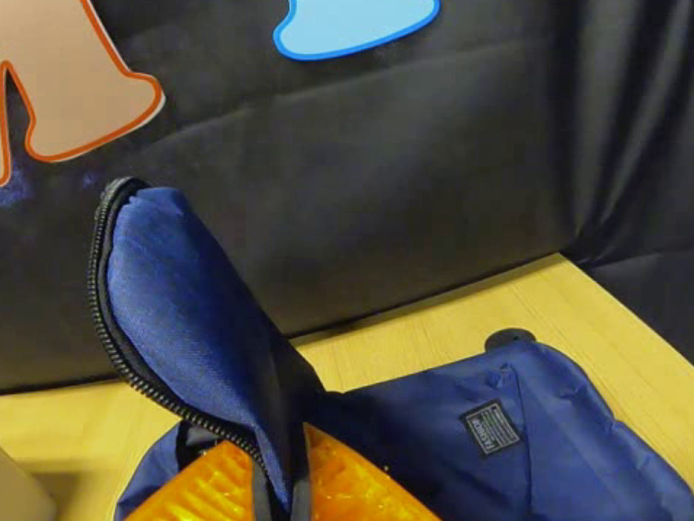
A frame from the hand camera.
Q1. which is nearer, the spot at pixel x=624, y=389 or the spot at pixel x=109, y=453
A1. the spot at pixel x=624, y=389

Q2. What's the depth to the spot at pixel x=253, y=448?
A2. 112 millimetres

Q3. How far from the camera would you say the spot at pixel x=403, y=208 is?
A3. 484 millimetres

Q4. Is the spot at pixel x=453, y=163 nearer the camera than the spot at pixel x=447, y=405, or is it the reverse?
A4. the spot at pixel x=447, y=405

Q5. So how far away from us is the spot at pixel x=236, y=464 in this picture?
A5. 113 millimetres

Q6. Distance, the spot at pixel x=236, y=464 to the spot at pixel x=109, y=453?
A6. 474 millimetres

